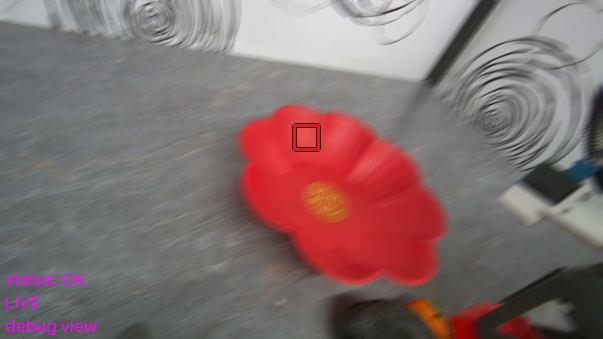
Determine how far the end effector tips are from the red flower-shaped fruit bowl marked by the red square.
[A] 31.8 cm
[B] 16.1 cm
[A] 31.8 cm
